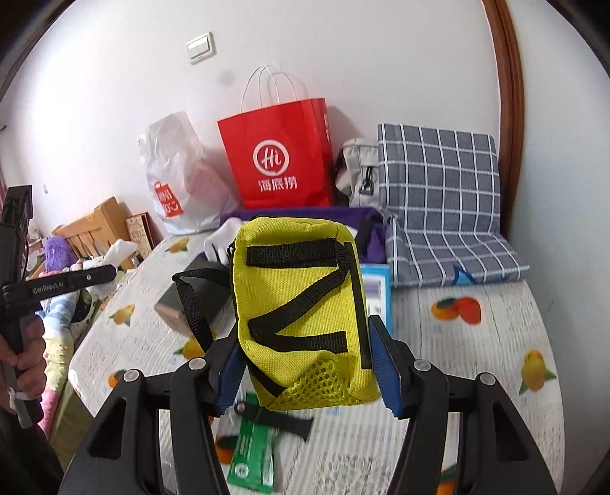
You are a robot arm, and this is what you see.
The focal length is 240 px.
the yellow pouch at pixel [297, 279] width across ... 6cm.
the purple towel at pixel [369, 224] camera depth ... 42cm.
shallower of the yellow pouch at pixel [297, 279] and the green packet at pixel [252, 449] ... The yellow pouch.
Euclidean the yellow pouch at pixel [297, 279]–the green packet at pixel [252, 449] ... 21cm.
